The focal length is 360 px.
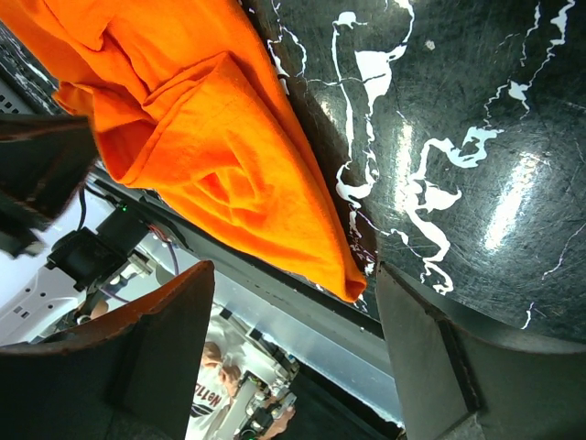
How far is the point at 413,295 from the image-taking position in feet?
0.339

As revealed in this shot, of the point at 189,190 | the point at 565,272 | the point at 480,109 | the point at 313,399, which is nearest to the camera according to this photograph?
the point at 480,109

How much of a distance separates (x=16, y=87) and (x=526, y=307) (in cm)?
57.1

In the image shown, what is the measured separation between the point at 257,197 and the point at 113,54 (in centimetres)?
10.8

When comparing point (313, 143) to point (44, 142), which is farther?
point (44, 142)

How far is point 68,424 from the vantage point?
0.060 metres

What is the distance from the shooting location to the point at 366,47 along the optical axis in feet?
0.392

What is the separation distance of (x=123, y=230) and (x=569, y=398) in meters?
0.581

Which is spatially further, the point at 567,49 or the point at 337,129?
the point at 337,129

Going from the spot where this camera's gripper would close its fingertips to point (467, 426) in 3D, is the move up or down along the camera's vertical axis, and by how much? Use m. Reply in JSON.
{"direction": "down", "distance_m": 0.022}

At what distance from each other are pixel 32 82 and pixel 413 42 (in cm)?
43.3

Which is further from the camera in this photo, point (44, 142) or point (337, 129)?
point (44, 142)

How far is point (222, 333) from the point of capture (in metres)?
1.425

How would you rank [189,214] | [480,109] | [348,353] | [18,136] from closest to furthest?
[480,109] → [18,136] → [189,214] → [348,353]

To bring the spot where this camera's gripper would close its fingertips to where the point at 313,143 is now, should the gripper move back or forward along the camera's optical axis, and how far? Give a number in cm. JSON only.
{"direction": "forward", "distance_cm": 2.9}

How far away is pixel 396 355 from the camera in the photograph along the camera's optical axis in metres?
0.119

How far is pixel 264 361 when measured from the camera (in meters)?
1.131

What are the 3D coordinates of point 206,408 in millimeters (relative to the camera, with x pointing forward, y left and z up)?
(1372, 348, -711)

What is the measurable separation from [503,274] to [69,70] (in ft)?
0.900

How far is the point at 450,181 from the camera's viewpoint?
144 mm

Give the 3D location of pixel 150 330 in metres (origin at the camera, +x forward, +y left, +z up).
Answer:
(0.086, 0.035, -0.026)

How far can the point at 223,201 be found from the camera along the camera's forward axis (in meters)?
0.251

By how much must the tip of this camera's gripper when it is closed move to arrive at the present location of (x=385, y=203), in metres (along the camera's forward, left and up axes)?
(0.033, -0.047, 0.029)

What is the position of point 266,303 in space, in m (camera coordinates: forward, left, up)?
(0.558, 0.046, -0.124)

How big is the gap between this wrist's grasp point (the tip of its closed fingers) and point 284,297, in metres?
0.320

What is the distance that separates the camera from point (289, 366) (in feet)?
3.678

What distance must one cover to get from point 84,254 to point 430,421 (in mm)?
528
